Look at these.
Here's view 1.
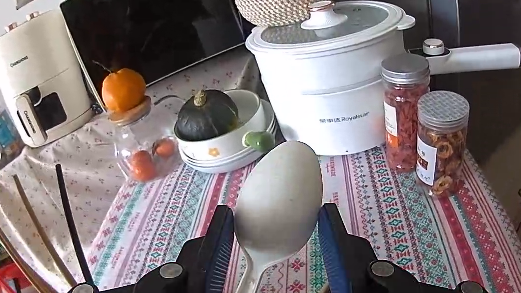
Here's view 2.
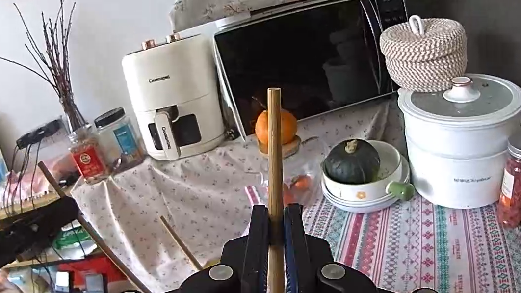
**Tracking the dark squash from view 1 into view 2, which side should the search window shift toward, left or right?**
right

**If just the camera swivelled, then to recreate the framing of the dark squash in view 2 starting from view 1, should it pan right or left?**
left

